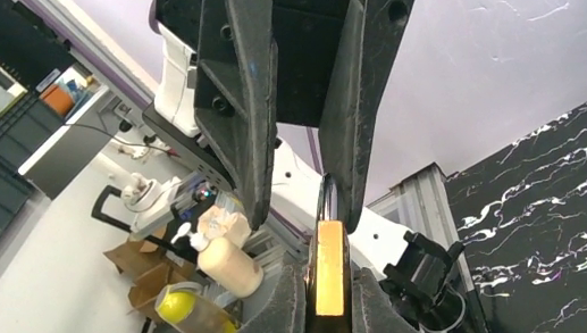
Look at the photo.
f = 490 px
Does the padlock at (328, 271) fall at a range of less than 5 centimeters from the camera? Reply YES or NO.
NO
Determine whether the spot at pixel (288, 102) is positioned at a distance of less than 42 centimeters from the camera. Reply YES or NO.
YES
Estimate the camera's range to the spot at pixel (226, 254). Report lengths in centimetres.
Approx. 93.6 centimeters
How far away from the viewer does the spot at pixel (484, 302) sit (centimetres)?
Approx. 60.1 centimeters
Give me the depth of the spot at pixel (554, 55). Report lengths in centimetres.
Approx. 73.4 centimeters
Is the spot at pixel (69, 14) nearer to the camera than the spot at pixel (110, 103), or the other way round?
The spot at pixel (69, 14)
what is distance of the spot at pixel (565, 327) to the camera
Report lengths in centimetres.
Approx. 50.6 centimeters
